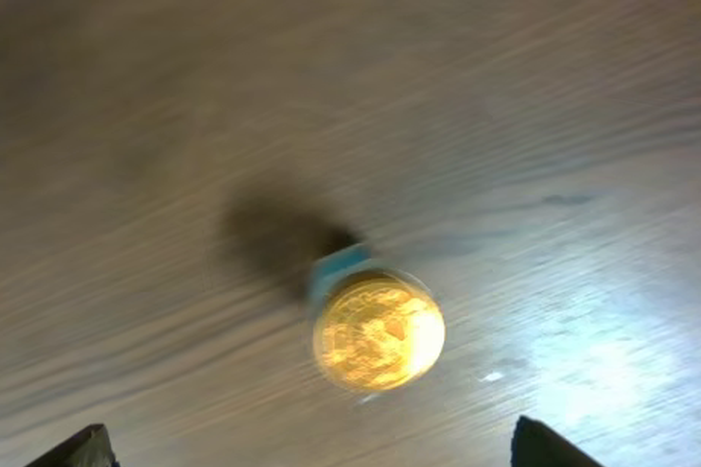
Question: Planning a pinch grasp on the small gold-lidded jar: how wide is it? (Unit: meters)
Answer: Maybe 0.043m.

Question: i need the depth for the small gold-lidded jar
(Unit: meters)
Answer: Roughly 0.158m from the viewpoint.

